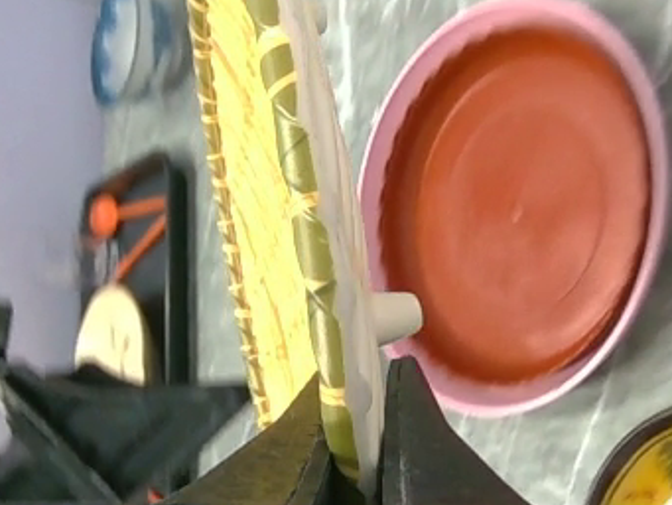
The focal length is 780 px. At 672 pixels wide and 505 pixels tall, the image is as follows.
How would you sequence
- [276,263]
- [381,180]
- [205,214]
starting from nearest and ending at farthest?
[276,263], [381,180], [205,214]

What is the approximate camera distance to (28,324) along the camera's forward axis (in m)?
0.88

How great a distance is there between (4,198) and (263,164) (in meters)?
0.75

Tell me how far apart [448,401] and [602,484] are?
0.282ft

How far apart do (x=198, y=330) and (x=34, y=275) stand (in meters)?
0.30

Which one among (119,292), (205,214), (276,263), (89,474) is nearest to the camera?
(276,263)

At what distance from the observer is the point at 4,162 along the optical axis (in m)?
0.88

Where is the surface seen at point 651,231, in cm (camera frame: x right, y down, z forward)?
(12.3, -0.8, 29.3)

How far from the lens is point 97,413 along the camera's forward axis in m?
0.42

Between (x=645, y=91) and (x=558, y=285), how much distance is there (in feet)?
0.32

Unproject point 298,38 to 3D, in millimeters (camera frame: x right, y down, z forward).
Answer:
(-5, -29, 105)

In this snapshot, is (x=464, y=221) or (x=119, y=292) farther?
(x=119, y=292)

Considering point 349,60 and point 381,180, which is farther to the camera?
point 349,60

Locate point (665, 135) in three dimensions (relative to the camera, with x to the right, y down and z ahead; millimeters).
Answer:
(140, -50, 320)

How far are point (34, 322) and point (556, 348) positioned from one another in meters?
0.69

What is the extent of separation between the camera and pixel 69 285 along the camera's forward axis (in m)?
0.91

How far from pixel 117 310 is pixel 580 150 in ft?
1.81

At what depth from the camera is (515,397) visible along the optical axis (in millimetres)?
346

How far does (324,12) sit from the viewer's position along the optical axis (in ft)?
1.78

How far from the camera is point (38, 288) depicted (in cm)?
88.7

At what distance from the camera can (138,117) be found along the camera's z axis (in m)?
0.82

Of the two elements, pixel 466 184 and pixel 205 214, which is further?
pixel 205 214

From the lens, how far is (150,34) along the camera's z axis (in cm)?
69.5
